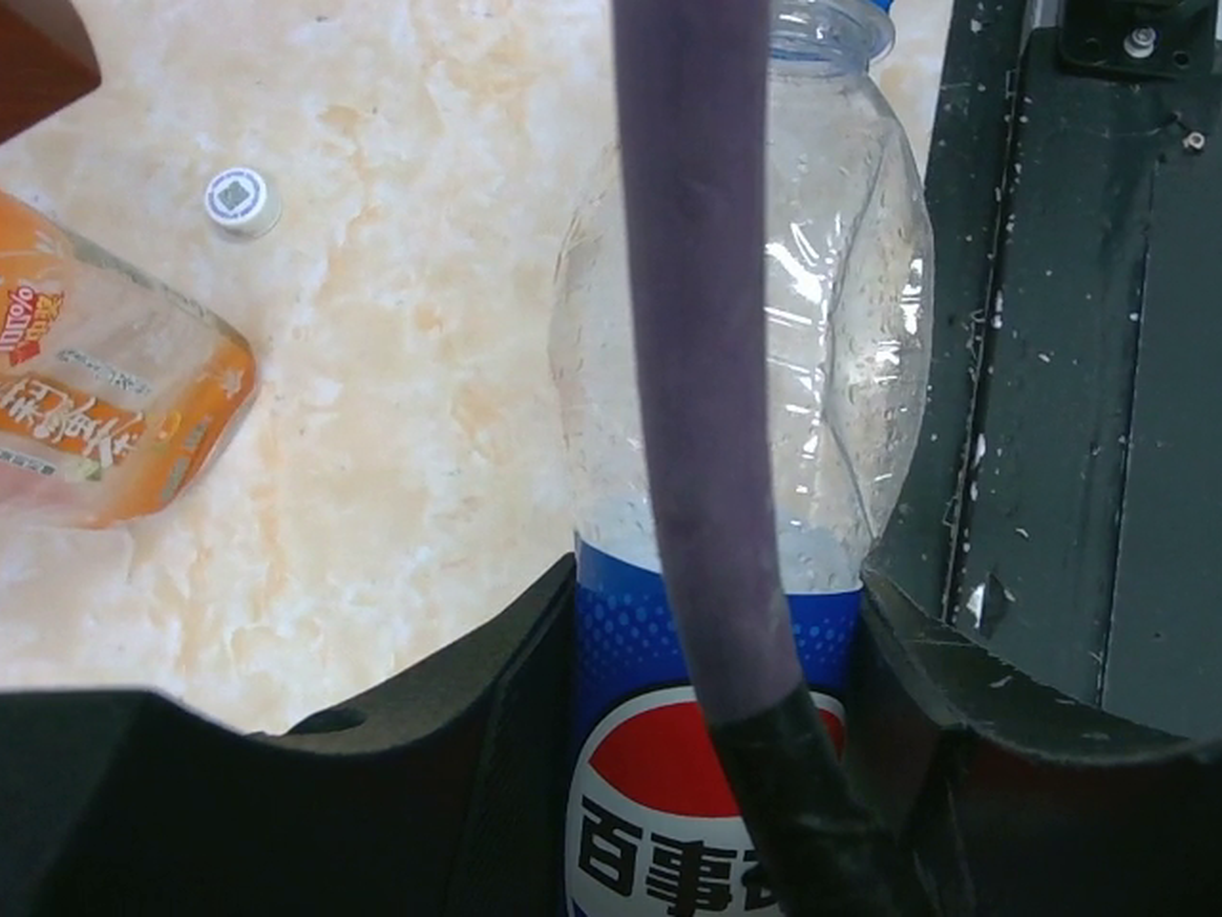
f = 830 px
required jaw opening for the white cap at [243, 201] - 1.5 inches.
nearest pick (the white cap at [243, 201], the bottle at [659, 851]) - The bottle.
